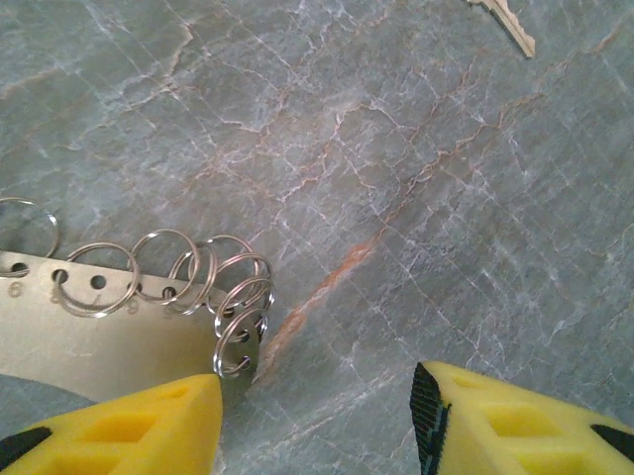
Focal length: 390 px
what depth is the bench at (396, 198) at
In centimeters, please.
14.7

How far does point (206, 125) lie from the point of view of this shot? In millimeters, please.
128

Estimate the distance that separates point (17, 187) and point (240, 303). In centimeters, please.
7.3

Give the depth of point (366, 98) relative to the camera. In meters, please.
0.146

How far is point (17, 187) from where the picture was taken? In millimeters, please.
111

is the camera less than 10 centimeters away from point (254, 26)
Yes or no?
No

